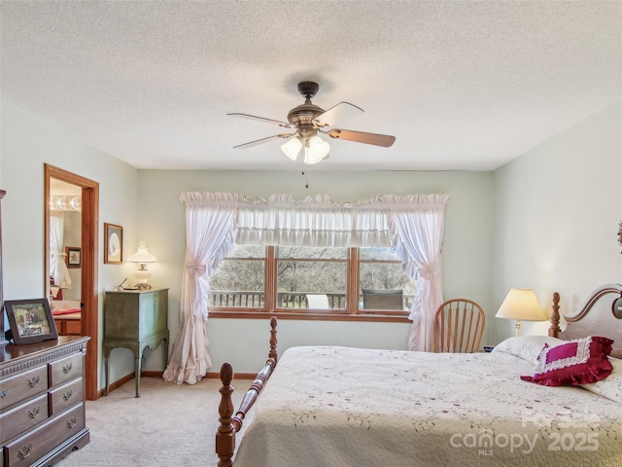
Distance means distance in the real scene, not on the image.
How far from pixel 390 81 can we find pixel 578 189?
1.85 m

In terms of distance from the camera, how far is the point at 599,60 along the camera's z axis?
2.26m

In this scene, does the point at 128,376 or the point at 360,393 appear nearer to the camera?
the point at 360,393

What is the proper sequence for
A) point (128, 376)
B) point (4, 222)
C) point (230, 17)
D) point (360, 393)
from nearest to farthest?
point (230, 17) < point (360, 393) < point (4, 222) < point (128, 376)

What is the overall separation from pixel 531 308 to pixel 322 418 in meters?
2.39

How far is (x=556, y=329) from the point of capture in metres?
3.37

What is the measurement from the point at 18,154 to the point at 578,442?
12.8ft

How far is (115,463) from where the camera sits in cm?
299

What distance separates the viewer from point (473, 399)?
2361 millimetres

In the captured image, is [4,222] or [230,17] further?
[4,222]

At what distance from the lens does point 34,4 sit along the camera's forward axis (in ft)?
5.98

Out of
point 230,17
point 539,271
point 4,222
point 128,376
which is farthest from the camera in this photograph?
point 128,376

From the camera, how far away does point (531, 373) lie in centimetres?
288

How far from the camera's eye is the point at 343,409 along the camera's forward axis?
2.19m

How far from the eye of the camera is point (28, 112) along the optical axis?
3.20m

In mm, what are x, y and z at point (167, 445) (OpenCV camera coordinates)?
(-1108, 1634, 3277)

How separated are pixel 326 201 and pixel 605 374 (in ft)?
10.8

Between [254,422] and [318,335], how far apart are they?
9.76ft

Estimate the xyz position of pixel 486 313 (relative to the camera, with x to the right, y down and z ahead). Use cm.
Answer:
(208, 95, 503)

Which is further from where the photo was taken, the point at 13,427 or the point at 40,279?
the point at 40,279

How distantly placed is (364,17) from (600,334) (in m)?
2.57

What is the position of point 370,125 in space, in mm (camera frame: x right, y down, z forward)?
(472, -856, 3350)

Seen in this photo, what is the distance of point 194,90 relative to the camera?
2.73m
